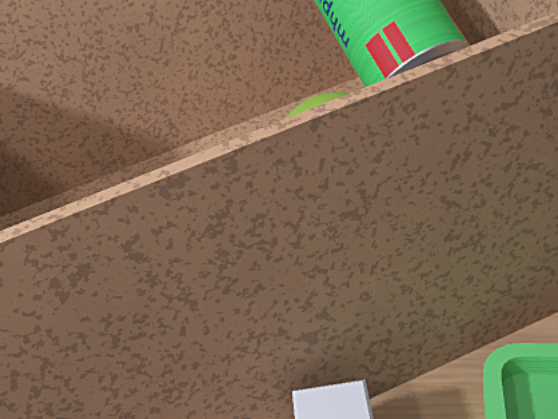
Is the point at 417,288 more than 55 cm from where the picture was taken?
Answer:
nope
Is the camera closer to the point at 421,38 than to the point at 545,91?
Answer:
nope
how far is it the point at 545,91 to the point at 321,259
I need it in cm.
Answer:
11.2 cm
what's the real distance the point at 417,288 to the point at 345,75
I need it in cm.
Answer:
31.6 cm
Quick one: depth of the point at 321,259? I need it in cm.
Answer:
27.1 cm
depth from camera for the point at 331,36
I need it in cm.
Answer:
55.4 cm
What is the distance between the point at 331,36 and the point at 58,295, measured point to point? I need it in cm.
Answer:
38.8 cm
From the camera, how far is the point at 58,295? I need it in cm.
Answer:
23.1 cm
